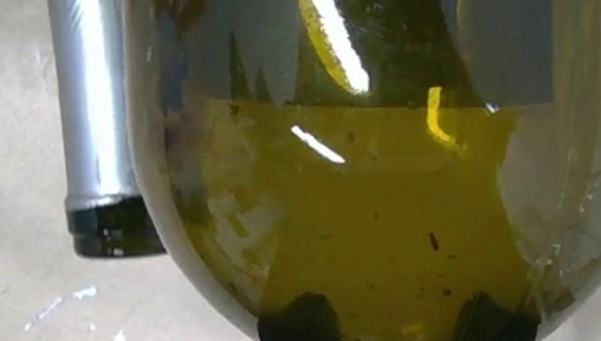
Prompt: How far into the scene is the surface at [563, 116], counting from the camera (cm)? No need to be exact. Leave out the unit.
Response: 8

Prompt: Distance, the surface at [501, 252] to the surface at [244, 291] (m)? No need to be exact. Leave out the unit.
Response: 0.03

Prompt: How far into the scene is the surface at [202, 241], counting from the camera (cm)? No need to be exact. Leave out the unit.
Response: 9

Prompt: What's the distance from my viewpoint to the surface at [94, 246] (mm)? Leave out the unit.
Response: 188

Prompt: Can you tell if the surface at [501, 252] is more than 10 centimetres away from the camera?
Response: nope

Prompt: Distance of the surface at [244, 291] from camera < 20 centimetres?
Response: yep

